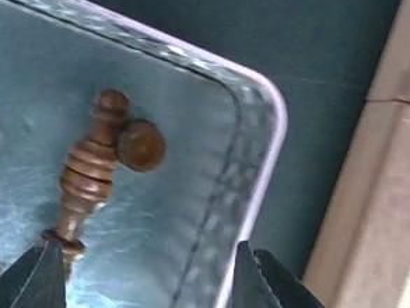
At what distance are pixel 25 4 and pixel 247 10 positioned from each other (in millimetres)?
77

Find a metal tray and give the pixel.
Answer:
(251, 154)

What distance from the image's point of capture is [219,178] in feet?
0.637

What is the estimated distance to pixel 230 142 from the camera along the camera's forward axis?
195 millimetres

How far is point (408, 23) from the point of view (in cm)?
19.4

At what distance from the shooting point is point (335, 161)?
8.03 inches

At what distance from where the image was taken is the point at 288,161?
7.90 inches

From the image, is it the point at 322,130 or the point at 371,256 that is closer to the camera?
the point at 371,256

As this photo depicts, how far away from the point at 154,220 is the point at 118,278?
23mm

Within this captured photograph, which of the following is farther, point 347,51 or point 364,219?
point 347,51

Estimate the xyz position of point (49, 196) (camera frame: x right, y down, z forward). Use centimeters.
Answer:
(-5.2, 1.4, 18.2)

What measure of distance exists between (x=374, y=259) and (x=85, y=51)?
11.4cm

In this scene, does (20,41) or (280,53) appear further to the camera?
(280,53)

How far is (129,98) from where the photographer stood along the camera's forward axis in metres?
0.186

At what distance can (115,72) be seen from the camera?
18.4 centimetres

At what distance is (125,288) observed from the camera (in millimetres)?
190

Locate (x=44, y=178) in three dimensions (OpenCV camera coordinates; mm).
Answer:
(-54, 8, 182)

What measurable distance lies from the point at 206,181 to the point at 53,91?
0.198 feet
